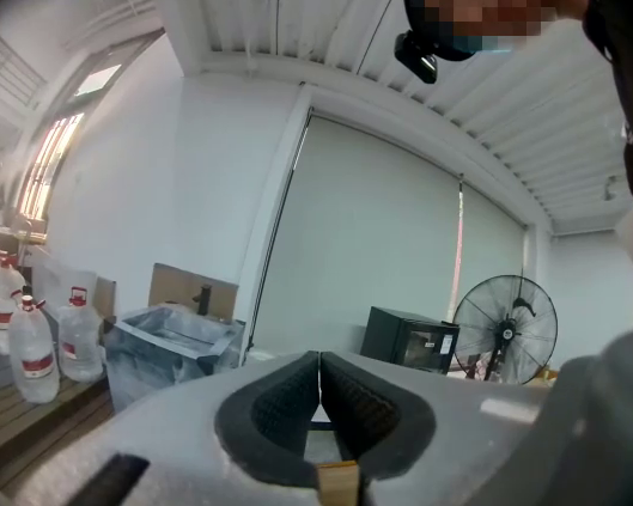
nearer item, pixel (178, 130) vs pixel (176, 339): pixel (176, 339)
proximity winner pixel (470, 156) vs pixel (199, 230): pixel (199, 230)
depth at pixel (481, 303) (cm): 101.6
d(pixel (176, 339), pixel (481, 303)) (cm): 199.5
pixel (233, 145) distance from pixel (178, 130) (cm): 52.6
